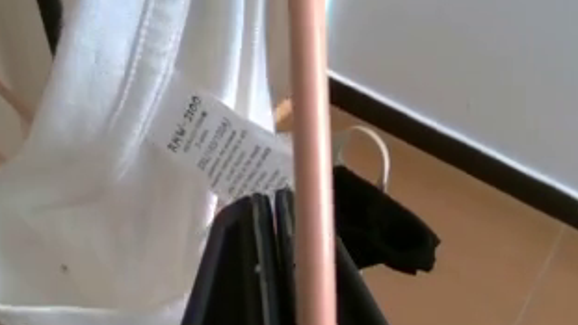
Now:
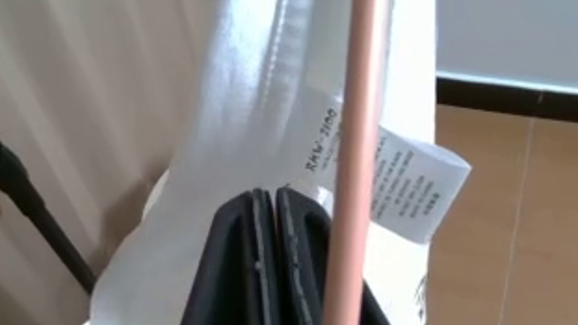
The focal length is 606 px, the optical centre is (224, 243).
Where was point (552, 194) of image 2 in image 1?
[561, 304]
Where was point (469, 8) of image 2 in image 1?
[543, 102]
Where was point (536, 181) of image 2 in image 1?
[549, 287]
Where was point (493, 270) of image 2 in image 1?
out of view
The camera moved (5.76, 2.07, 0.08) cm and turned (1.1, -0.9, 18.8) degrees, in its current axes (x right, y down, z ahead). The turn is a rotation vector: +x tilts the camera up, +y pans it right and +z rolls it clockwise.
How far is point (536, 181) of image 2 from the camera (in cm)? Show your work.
In image 1: (549, 287)
Lens distortion: small
With the camera's turn undone = (549, 287) rotated by (-1.1, 0.9, -18.8) degrees = (560, 189)
Shift in x = 560 - 536 = 24 px
Pixels from centre = 560 - 224 = 336 px
Depth = (focal length × move right - pixels from centre × move ahead) / shift = (606 × 5.76 - 336 × 0.08) / 24 = (3490.56 - 26.88) / 24 = 3463.68 / 24 = 144.3 cm
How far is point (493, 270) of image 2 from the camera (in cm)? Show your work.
In image 1: out of view, so can't triangulate
Depth ≈ 135.3 cm
